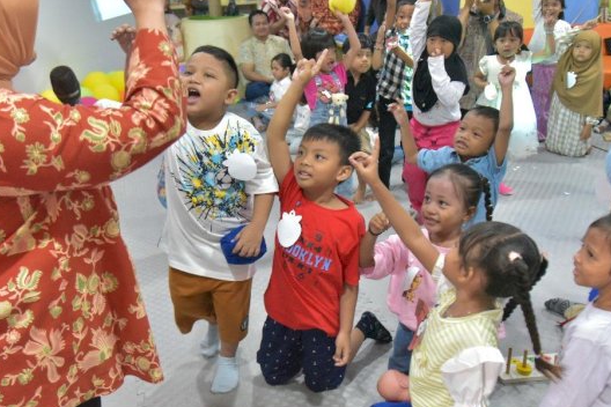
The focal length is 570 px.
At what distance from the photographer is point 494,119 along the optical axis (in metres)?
2.39

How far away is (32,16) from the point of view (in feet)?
3.05

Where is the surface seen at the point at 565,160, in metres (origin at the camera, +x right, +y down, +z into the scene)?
(2.03, -0.34, 4.70)

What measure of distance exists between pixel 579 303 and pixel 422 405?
1448 mm

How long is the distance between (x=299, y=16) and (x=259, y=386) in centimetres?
525

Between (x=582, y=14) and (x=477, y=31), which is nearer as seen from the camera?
(x=477, y=31)

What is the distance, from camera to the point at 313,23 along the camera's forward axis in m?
6.52

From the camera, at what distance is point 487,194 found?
7.17ft

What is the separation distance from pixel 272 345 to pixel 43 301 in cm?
125

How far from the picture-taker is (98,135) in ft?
2.86

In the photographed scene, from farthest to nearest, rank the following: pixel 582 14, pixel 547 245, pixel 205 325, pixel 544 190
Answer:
1. pixel 582 14
2. pixel 544 190
3. pixel 547 245
4. pixel 205 325

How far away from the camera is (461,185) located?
1880 millimetres

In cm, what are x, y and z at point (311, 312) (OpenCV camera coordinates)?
(2, 37, 196)

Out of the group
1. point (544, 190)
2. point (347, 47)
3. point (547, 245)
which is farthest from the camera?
point (347, 47)

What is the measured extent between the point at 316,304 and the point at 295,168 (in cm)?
47

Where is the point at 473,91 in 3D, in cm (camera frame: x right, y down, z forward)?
(130, -87, 458)

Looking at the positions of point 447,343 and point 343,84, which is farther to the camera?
point 343,84

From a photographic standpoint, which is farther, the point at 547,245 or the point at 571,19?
the point at 571,19

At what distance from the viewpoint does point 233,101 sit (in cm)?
189

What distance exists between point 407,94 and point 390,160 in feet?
1.40

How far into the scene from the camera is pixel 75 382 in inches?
42.5

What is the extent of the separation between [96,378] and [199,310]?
0.99 m

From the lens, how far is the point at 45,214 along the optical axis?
99cm
